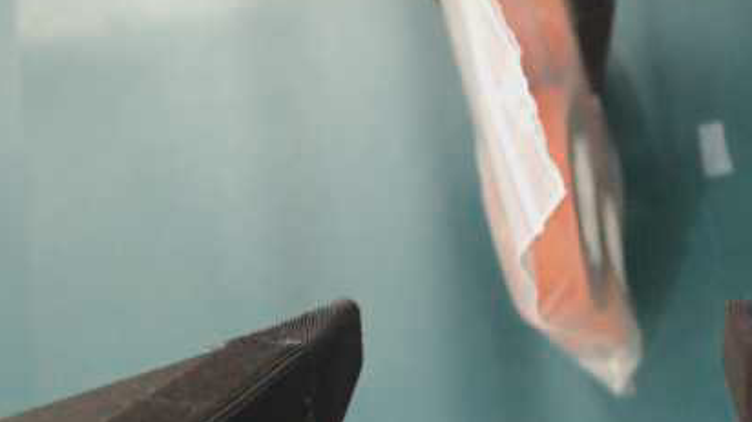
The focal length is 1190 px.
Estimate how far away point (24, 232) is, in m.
0.43
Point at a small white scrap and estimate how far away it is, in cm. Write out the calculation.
Position in the image: (714, 148)
Edges: (709, 123), (720, 177)
Size in the image = √((720 − 709)² + (177 − 123)²) = 55 px
Real size ≈ 1.9 cm
Depth = focal length × real size ÷ size in the image = 1190 × 1.9 ÷ 55 = 41.1 cm
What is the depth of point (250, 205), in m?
0.42
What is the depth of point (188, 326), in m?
0.41
